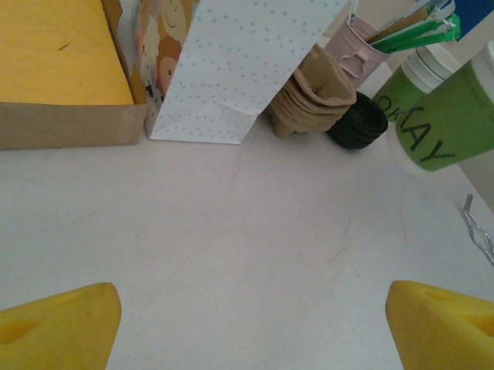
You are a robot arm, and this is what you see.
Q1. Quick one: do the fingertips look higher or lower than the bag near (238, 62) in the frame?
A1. lower

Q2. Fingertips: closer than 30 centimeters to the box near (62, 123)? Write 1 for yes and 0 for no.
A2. 1

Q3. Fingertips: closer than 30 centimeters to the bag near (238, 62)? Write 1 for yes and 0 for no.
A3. 1

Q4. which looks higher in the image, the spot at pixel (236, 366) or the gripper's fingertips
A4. the gripper's fingertips

